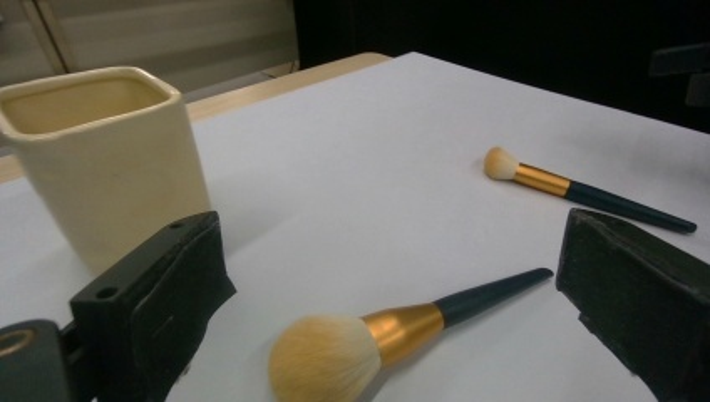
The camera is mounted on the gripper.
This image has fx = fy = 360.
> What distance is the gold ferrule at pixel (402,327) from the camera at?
About 0.197m from the camera.
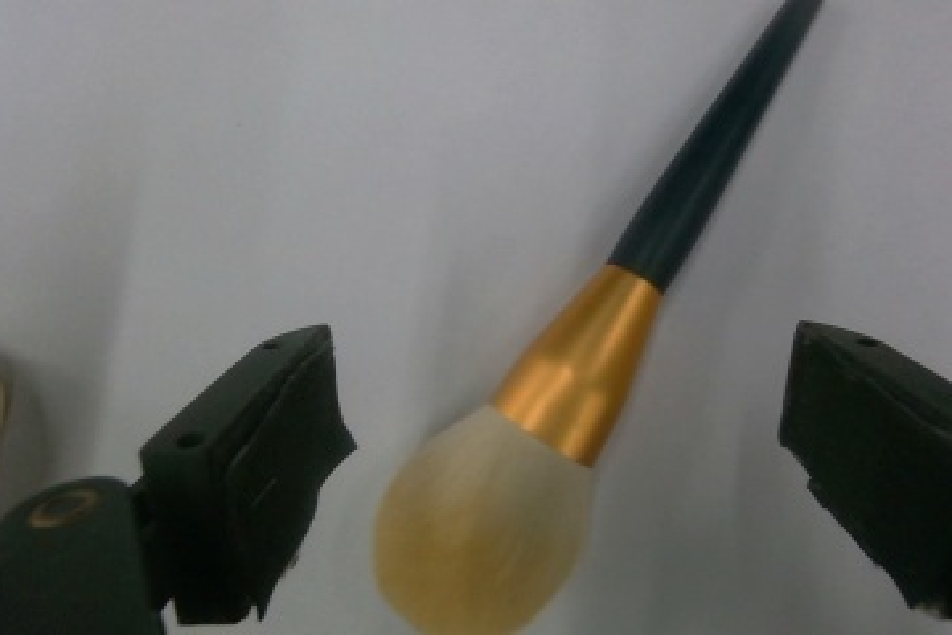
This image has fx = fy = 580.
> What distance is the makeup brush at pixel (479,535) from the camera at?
About 0.118m from the camera.
